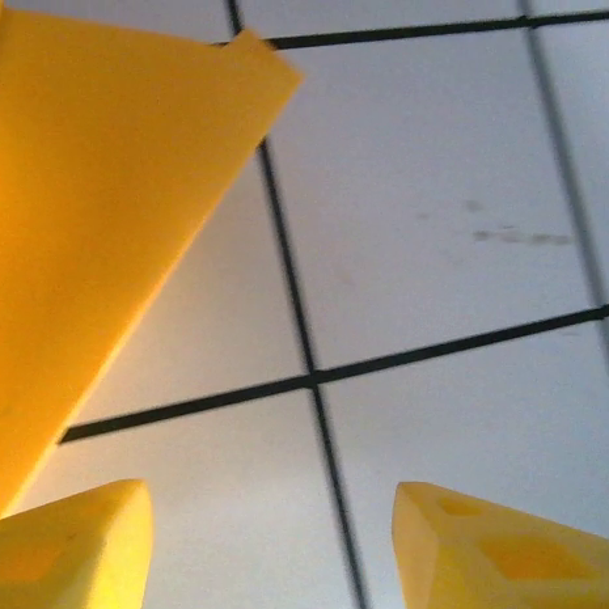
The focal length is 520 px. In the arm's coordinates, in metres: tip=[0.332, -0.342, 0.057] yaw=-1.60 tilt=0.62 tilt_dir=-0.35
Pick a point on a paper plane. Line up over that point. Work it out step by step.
Paper plane: at (42, 261)
Spot straight below the gripper: (230, 465)
Offset right in the image ≈ -0.049 m
Offset up in the image ≈ 0.053 m
Image right, in the arm's axes = (cos(yaw), sin(yaw)) = (cos(-1.60), sin(-1.60)) = (-0.029, -1.000)
Image up, in the arm's axes = (-sin(yaw), cos(yaw)) = (1.000, -0.029)
Move = offset right * image right + offset up * image up = -0.049 * (-0.029, -1.000) + 0.053 * (1.000, -0.029) = (0.054, 0.047) m
New position = tip + move = (0.332, -0.342) + (0.054, 0.047) = (0.386, -0.295) m
Distance to move = sqrt(0.054^2 + 0.047^2) = 0.072 m
Lined up to begin with (within 0.02 m)? 0.072 >= 0.02, so no
